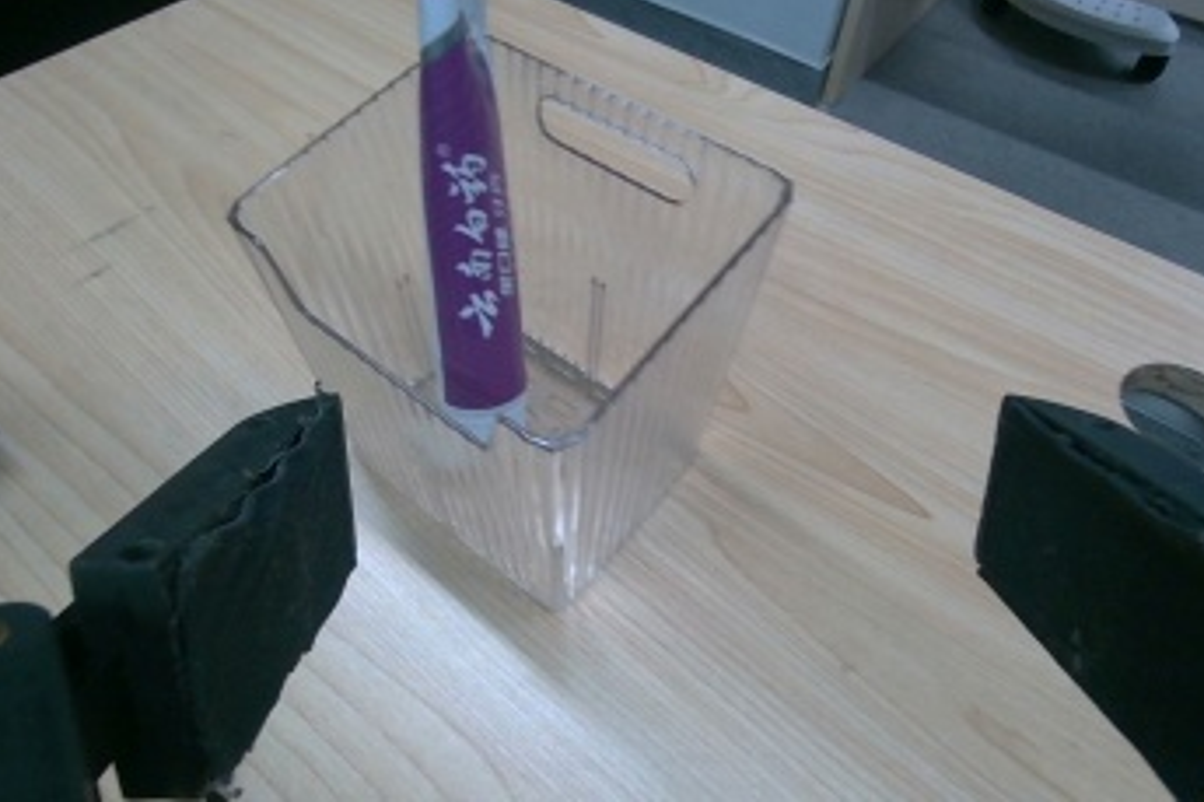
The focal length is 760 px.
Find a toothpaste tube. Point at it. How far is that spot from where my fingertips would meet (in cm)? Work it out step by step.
Where the fingertips would meet: at (660, 425), depth ≈ 11.2 cm
Toothpaste tube: at (470, 239), depth ≈ 20.8 cm
Forward = object depth − fingertip depth = 20.8 − 11.2 = 9.6 cm
Right of the fingertips ≈ -4.4 cm
Down from the fingertips ≈ -4.5 cm
Straight-line distance = √(forward² + right² + down²) = √(9.6² + (-4.4)² + (-4.5)²) = 11.5 cm
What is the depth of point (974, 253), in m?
0.336
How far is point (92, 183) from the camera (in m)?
0.348
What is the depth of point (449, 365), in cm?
23.2
